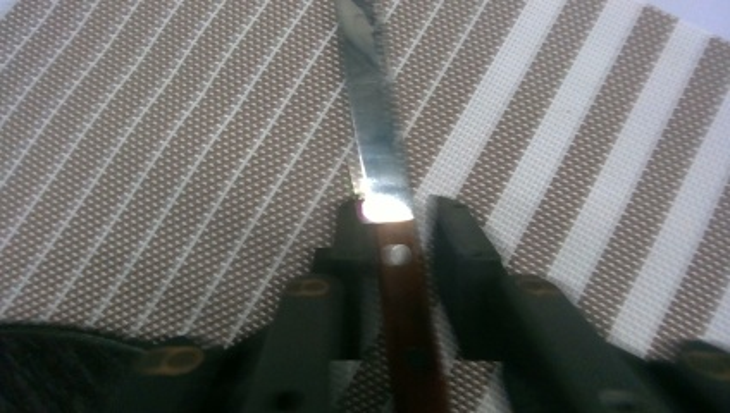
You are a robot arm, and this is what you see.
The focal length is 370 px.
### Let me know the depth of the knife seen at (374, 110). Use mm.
101

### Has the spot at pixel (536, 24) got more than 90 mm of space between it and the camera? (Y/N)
Y

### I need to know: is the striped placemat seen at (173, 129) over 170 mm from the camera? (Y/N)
N

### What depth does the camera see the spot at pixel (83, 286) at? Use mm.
112

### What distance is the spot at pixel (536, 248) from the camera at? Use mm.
110

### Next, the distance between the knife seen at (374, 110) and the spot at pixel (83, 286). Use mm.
101

